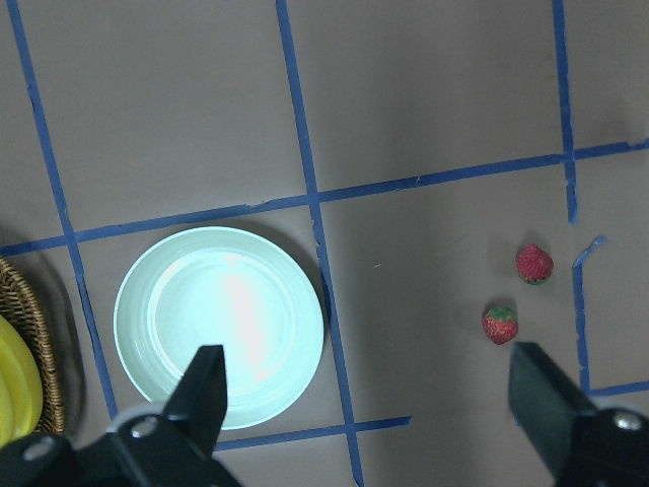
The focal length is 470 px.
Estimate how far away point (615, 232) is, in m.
0.446
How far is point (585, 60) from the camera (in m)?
0.418
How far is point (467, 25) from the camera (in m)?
0.415
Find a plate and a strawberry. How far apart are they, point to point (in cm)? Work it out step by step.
Plate: pixel (210, 284), depth: about 45.7 cm
Strawberry: pixel (499, 322), depth: about 43.7 cm
Offset across the image: about 27.3 cm
Depth offset = 45.7 - 43.7 = 2.0 cm
Total distance = sqrt(offset across the image^2 + depth offset^2) = sqrt(27.3^2 + 2.0^2) = 27.4 cm
